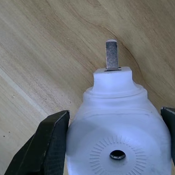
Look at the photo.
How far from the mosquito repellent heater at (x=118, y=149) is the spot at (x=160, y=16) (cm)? 8.3 cm
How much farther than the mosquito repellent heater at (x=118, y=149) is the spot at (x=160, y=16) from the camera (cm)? 2.4 cm
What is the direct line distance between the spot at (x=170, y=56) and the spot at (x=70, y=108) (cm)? 7.5 cm
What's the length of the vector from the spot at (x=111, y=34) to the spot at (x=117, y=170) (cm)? 8.0 cm
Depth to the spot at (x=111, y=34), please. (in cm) 11.4 cm
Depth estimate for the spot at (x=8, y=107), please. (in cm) 13.4 cm
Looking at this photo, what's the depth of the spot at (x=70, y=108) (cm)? 12.9 cm
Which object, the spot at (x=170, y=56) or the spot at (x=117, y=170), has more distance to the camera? the spot at (x=170, y=56)
